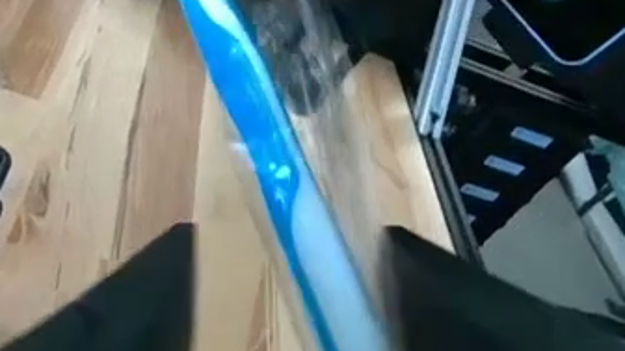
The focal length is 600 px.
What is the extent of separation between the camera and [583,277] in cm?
209.9

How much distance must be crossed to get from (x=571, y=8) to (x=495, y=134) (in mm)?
477

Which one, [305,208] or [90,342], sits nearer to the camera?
[90,342]

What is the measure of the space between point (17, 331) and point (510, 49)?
8.87 inches

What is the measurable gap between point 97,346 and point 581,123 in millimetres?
655

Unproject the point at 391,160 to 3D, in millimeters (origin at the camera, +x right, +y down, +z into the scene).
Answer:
(57, -11, 463)

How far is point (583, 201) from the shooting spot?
2439 millimetres

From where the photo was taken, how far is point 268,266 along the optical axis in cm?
34.6

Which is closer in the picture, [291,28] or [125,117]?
[291,28]

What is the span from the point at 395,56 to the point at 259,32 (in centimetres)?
47.6

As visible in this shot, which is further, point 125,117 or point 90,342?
point 125,117

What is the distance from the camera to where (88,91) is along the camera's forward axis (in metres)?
0.37

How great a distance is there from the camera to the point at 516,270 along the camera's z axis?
1953 millimetres

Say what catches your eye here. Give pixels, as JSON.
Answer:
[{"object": "blue-and-white toothbrush", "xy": [266, 151]}]

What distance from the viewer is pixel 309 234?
91 millimetres

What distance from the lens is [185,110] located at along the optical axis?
15.53 inches

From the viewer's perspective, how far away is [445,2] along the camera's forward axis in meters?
0.52

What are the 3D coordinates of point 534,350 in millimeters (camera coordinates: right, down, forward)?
(23, 18, 67)
